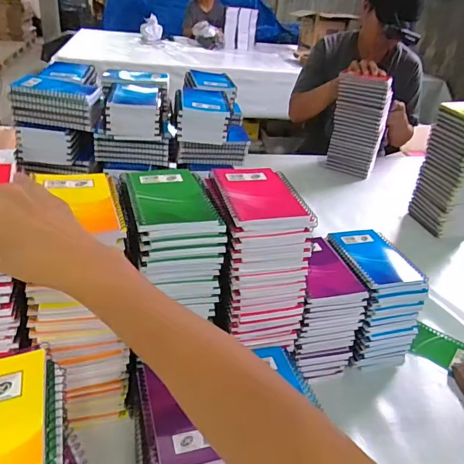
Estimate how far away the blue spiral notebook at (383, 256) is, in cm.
59.7
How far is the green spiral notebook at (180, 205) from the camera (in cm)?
45.6
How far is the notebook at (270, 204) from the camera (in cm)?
48.2
